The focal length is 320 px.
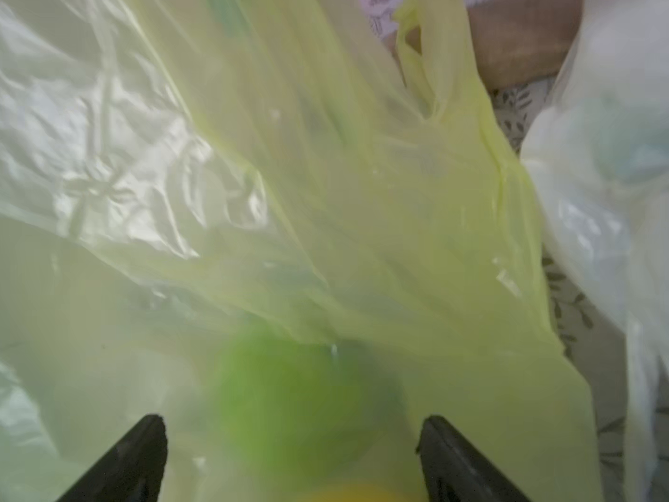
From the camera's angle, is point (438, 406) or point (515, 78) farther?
point (515, 78)

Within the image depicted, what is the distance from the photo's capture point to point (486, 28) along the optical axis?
23.2cm

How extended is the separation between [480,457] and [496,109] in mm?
227

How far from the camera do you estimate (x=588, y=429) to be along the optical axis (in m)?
0.153

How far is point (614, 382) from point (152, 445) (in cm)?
18.8

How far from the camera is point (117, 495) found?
0.065 metres

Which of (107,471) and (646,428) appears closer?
(107,471)

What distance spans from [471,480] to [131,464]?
79 mm

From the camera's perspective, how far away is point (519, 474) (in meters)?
0.150

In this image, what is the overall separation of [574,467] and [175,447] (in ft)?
0.663

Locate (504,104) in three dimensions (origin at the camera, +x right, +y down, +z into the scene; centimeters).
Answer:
(11.7, -9.6, 24.2)

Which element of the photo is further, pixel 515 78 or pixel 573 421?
pixel 515 78

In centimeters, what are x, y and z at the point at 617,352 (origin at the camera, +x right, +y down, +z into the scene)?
(12.6, 4.3, 16.1)

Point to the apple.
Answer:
(286,399)

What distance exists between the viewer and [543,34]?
0.222 meters

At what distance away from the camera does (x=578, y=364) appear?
6.47 inches

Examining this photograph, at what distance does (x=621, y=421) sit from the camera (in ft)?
0.496

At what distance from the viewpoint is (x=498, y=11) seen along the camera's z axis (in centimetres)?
23.5
